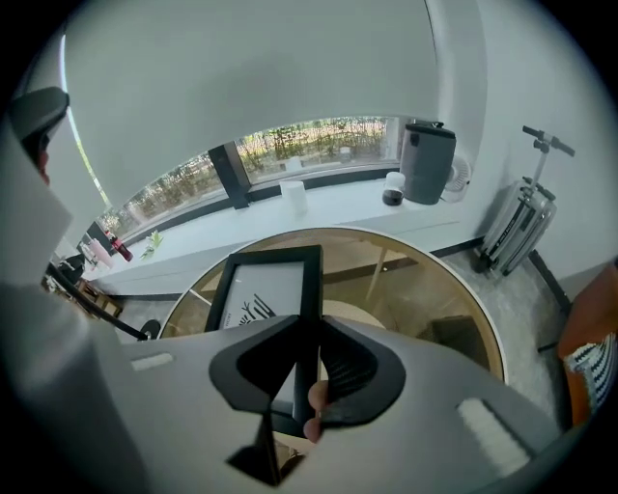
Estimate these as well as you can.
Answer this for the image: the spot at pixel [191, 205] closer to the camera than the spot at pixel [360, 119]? No.
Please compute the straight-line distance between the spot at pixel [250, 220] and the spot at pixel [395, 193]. 55.4cm.
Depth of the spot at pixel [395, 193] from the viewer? 44.7cm.
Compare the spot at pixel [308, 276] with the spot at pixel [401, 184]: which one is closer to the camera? The spot at pixel [308, 276].
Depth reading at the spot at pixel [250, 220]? 56.0cm.
